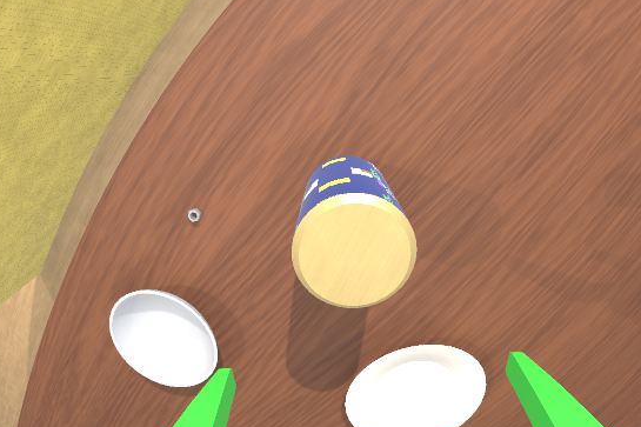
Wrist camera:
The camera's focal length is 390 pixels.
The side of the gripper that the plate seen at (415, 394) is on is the right.
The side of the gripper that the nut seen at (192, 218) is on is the left.
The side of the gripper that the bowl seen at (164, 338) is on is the left.
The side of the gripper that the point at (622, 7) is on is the right.
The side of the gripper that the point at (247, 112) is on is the left.
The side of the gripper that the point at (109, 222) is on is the left.
